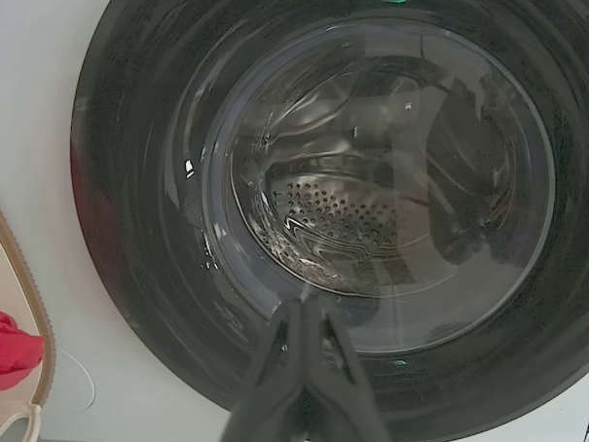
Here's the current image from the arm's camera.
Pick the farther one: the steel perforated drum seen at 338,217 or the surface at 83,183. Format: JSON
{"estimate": "steel perforated drum seen at 338,217"}
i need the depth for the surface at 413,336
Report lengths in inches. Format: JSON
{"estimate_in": 16.8}
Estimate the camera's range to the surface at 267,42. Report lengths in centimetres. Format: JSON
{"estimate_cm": 33.6}
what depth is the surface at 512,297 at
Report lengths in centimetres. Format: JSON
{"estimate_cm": 38.7}
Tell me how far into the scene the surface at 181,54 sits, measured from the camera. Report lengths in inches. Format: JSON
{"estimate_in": 12.8}
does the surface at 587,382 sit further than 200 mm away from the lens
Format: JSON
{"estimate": true}
